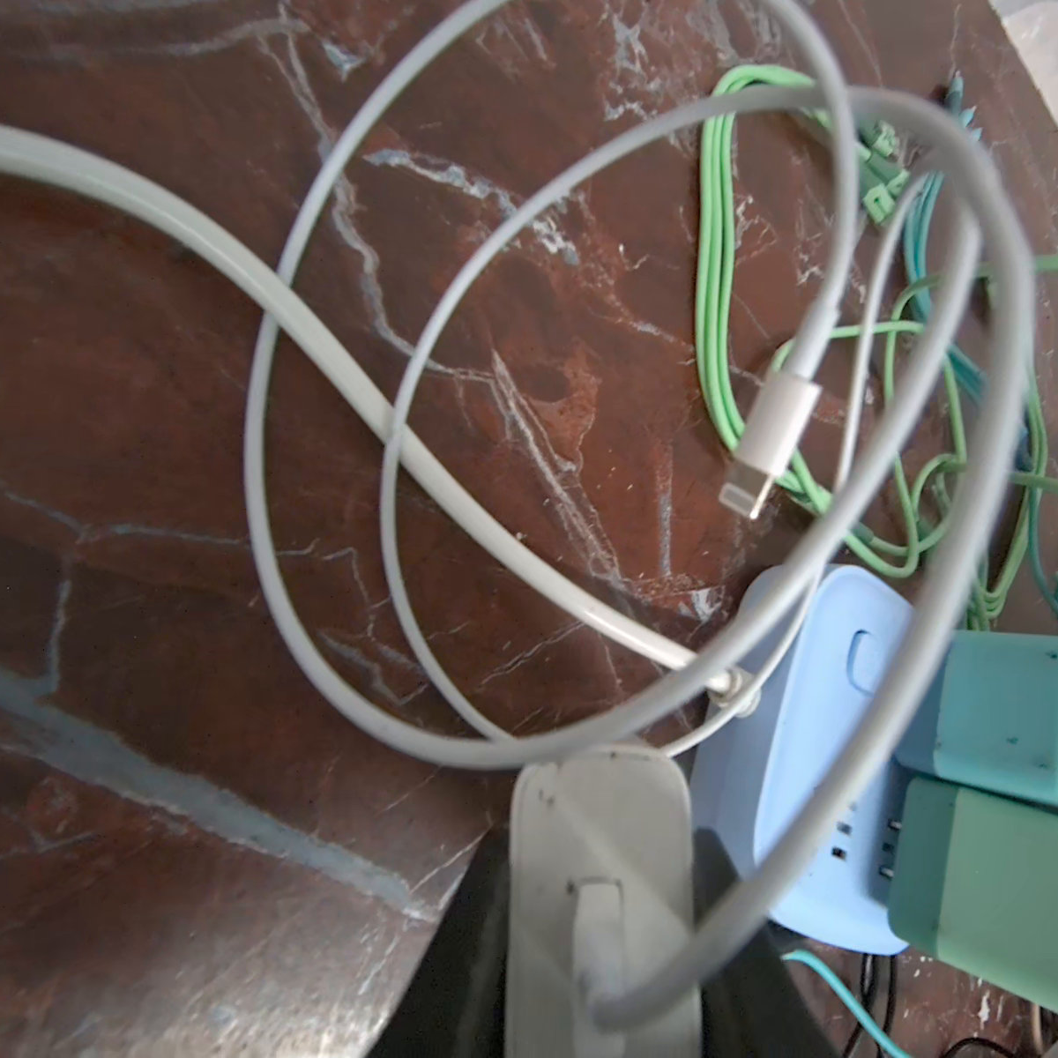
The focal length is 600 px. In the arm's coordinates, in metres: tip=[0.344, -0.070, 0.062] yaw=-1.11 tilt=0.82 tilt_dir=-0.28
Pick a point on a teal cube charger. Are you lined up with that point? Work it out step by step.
Teal cube charger: pixel (1015, 711)
Where the gripper would land if lowered vertically: (467, 782)
Gap right in the image ~ 0.126 m
Gap up in the image ~ 0.011 m
Image right, in the arm's axes = (cos(yaw), sin(yaw)) = (cos(-1.11), sin(-1.11)) = (0.445, -0.896)
Image up, in the arm's axes = (-sin(yaw), cos(yaw)) = (0.896, 0.445)
Move = gap right * image right + gap up * image up = 0.126 * (0.445, -0.896) + 0.011 * (0.896, 0.445) = (0.066, -0.108) m
Goal = tip + move = (0.344, -0.070) + (0.066, -0.108) = (0.410, -0.178) m
Distance to move = sqrt(0.066**2 + (-0.108)**2) = 0.127 m
Lined up (within 0.02 m)? 0.127 >= 0.02, so no
